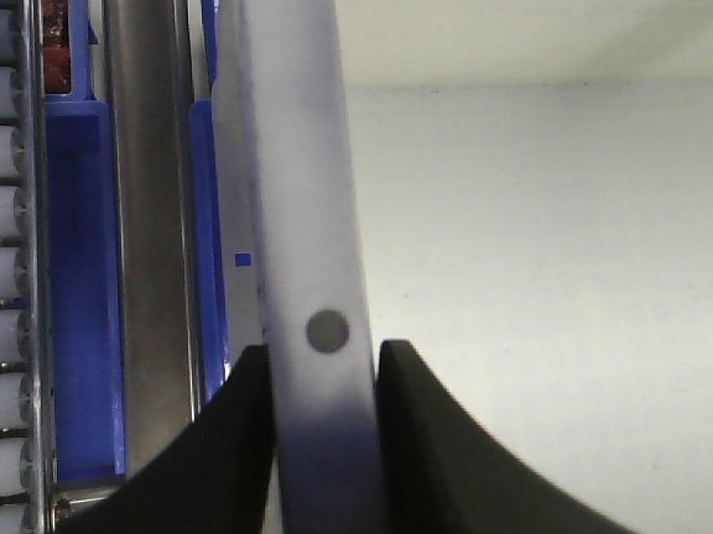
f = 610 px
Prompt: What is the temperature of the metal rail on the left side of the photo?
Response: The temperature of the metal rail cannot be determined from the photo.

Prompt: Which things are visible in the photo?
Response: The photo shows black gripper fingers, a long grey strip with a dark round spot, a metal rail, a row of grey rounded parts, blue parts and a pale flat surface.

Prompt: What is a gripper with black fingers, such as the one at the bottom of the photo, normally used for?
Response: Grasping and holding objects.

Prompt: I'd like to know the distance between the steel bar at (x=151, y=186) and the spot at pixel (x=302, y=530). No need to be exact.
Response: 27 centimeters

